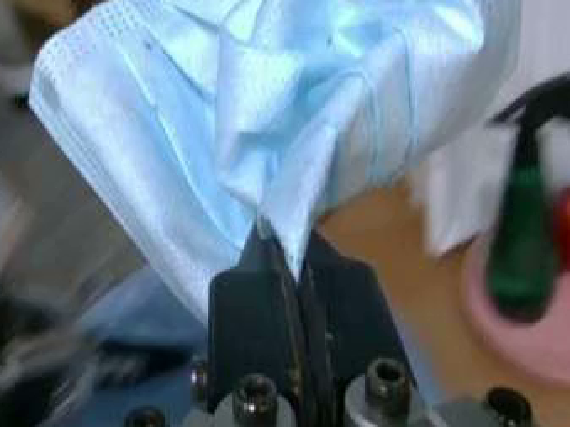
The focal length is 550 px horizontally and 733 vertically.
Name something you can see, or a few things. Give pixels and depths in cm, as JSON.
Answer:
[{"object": "crumpled light blue face mask", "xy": [279, 59], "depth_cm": 13.6}]

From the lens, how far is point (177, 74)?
0.154 metres

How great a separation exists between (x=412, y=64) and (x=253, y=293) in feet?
0.187

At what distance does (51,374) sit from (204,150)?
0.167 m

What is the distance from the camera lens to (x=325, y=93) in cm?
13.6

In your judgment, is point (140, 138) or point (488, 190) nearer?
point (140, 138)

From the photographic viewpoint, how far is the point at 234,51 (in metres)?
0.139

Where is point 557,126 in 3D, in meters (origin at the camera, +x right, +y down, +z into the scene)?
(0.294, -0.070, 0.629)

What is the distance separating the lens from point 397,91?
0.439 ft

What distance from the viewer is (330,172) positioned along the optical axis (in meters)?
0.130

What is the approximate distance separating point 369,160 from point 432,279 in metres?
0.652

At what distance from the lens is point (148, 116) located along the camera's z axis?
0.494 feet

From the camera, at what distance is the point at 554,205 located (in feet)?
2.215

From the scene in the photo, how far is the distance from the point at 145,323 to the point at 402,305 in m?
0.493

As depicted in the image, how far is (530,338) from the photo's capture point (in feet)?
2.178

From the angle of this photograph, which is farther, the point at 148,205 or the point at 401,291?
the point at 401,291

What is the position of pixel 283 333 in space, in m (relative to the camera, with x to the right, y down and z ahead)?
(-0.001, 0.017, 0.105)
